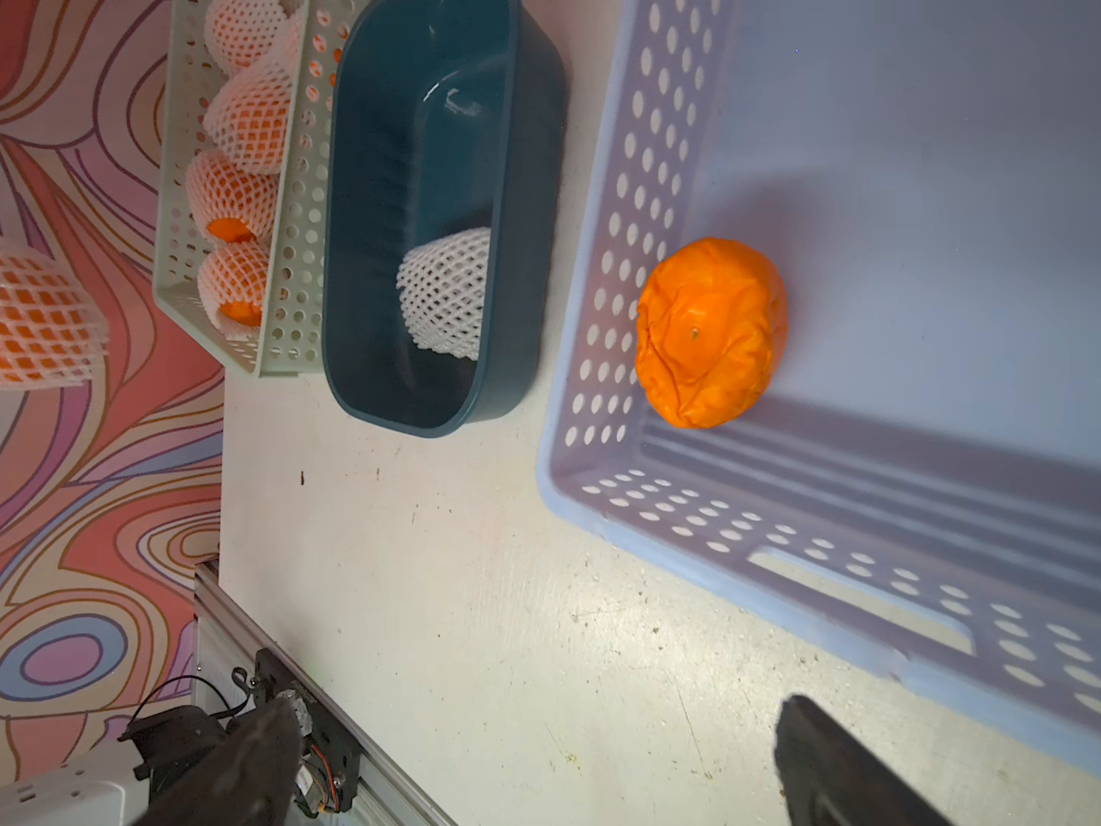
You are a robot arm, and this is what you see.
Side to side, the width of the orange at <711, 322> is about 0.062 m.
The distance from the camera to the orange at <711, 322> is 0.209 m.
